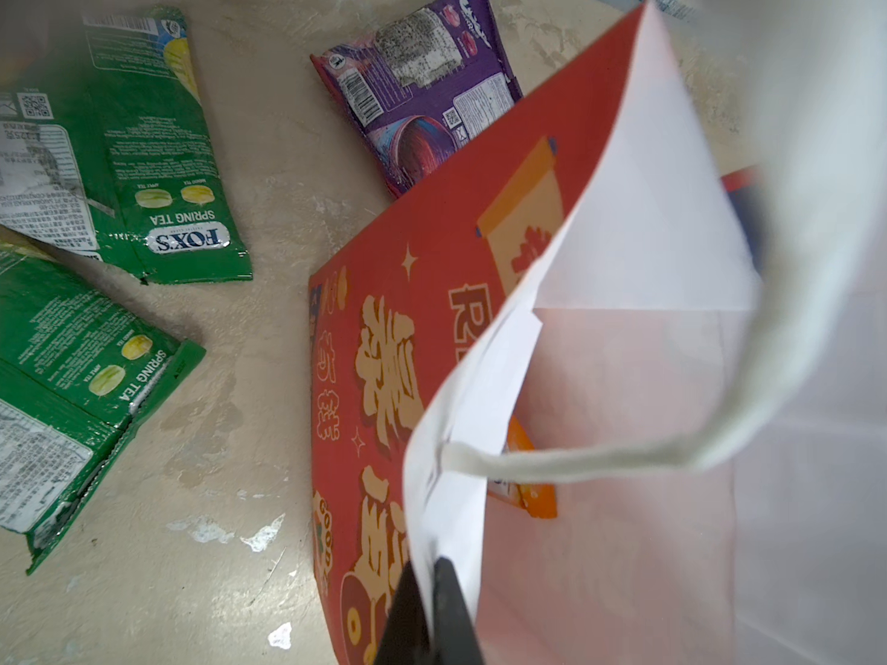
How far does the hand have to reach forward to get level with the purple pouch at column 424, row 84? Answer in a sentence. The approach-axis offset between the TCP and the purple pouch at column 424, row 84 is 29.5cm.
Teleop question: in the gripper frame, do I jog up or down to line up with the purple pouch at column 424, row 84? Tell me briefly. Shift up.
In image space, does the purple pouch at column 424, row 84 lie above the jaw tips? Yes.
